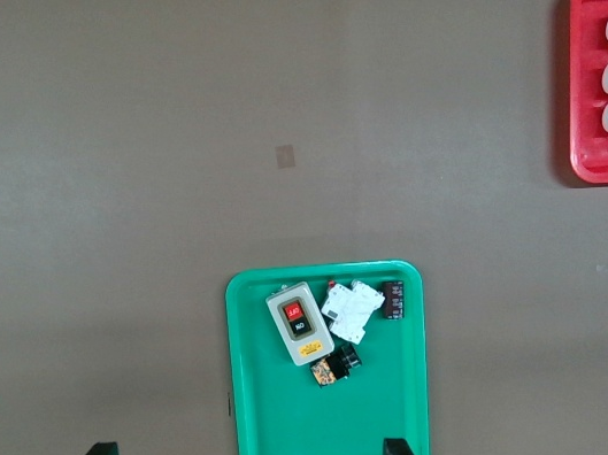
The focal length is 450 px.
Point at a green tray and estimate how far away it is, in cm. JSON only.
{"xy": [309, 439], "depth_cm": 64.1}
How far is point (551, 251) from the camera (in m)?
0.616
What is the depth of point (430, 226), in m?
0.612
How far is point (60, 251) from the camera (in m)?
0.614
